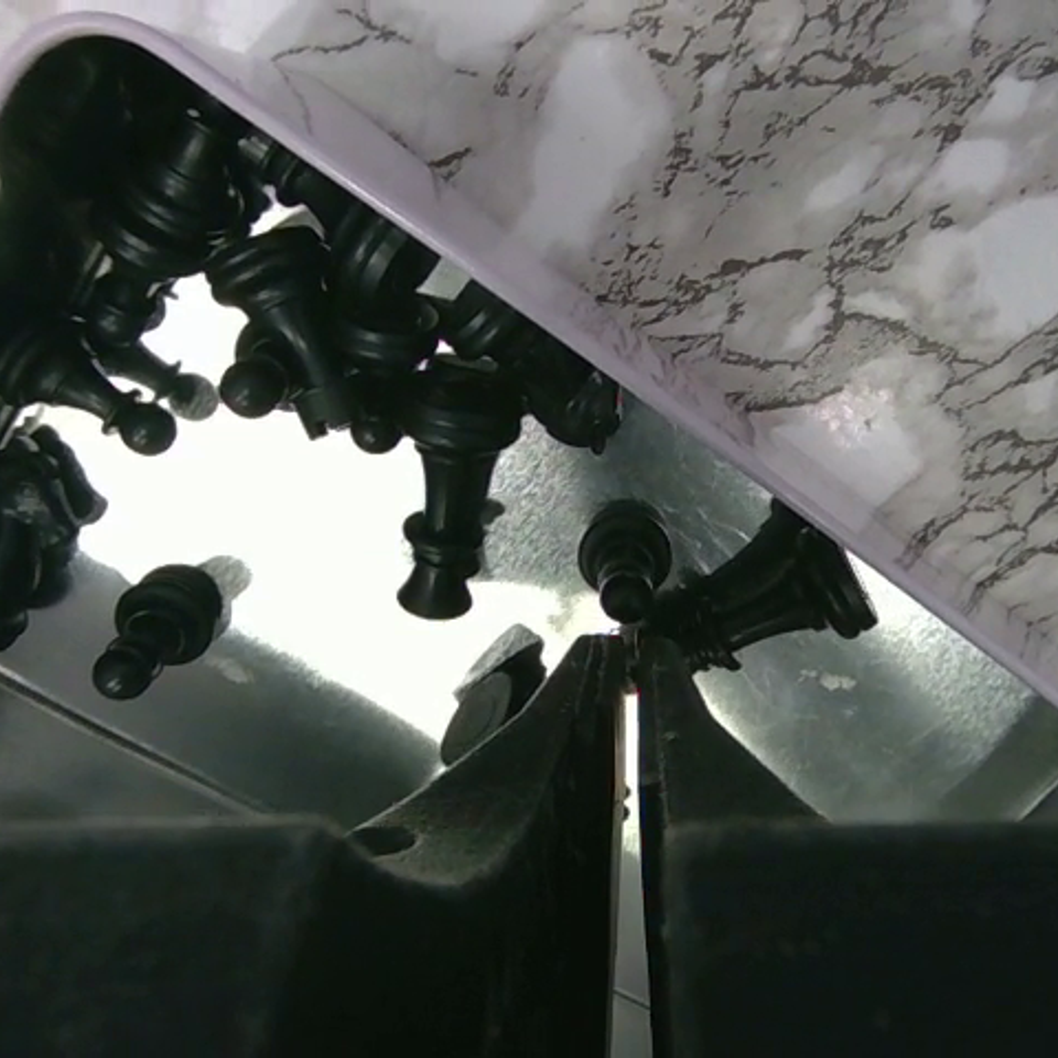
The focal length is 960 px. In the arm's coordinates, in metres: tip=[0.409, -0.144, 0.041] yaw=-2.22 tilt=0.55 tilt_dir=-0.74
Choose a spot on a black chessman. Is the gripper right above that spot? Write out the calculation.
Black chessman: pixel (168, 611)
Spot straight below the gripper: (629, 622)
Gap right in the image ~ -0.076 m
Gap up in the image ~ 0.004 m
Image right, in the arm's axes = (cos(yaw), sin(yaw)) = (cos(-2.22), sin(-2.22)) = (-0.605, -0.797)
Image up, in the arm's axes = (-sin(yaw), cos(yaw)) = (0.797, -0.605)
Move = gap right * image right + gap up * image up = -0.076 * (-0.605, -0.797) + 0.004 * (0.797, -0.605) = (0.049, 0.058) m
Target = tip + move = (0.409, -0.144) + (0.049, 0.058) = (0.458, -0.086) m
Distance to move = sqrt(0.049**2 + 0.058**2) = 0.076 m
Lined up (within 0.02 m)? 0.076 >= 0.02, so no
